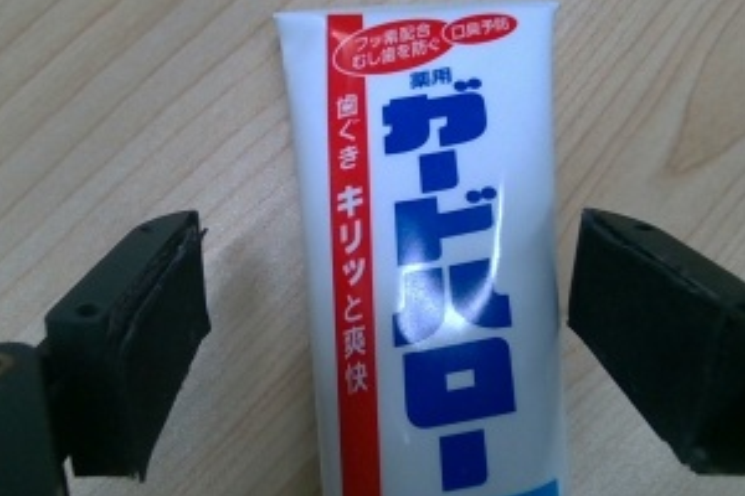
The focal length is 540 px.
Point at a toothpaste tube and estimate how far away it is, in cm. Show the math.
Position in the image: (418, 80)
Edges: (309, 261), (552, 255)
Span in pixels = √((552 - 309)² + (261 - 255)²) = 243 px
Actual span ≈ 4.3 cm
Depth = focal length × actual span / span in pixels = 540 × 4.3 / 243 = 9.6 cm
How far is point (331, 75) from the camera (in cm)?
10.8
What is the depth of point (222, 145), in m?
0.125
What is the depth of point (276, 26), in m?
0.120
